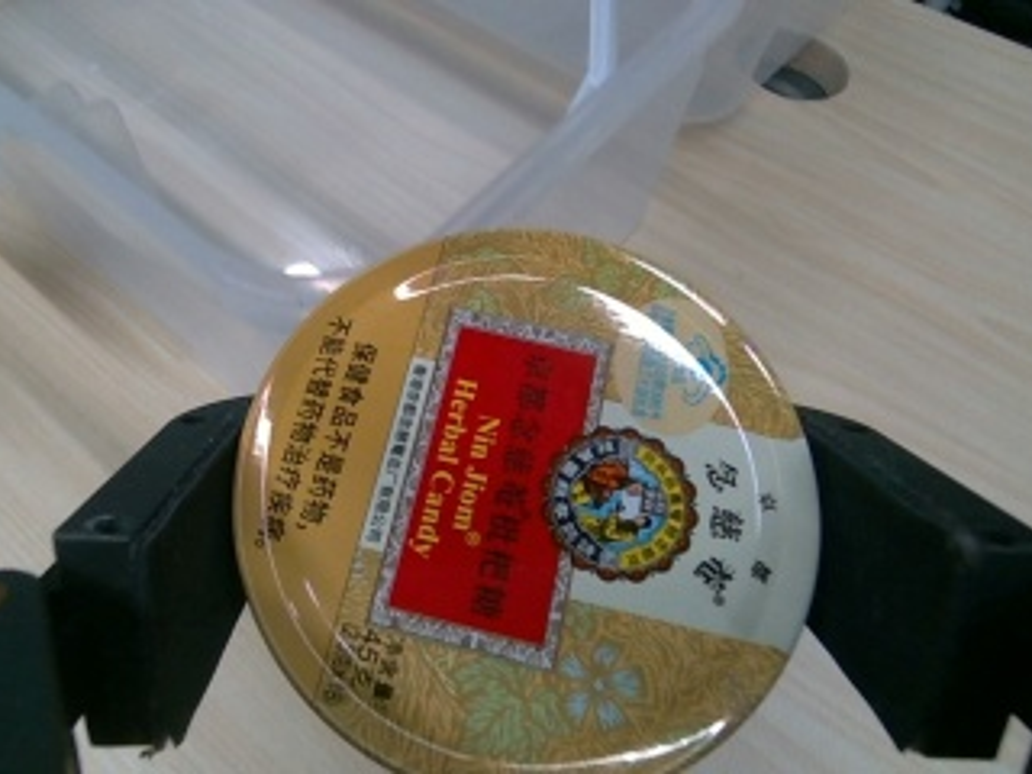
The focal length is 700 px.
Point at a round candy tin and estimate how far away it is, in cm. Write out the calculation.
Location: (530, 491)
Opposite edges: (237, 501), (814, 501)
Size in the image = 814 − 237 = 577 px
Real size ≈ 5.9 cm
Depth = focal length × real size ÷ size in the image = 700 × 5.9 ÷ 577 = 7.2 cm
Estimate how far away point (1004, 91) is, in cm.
31.9
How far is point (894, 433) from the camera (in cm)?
23.4
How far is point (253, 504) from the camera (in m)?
0.071
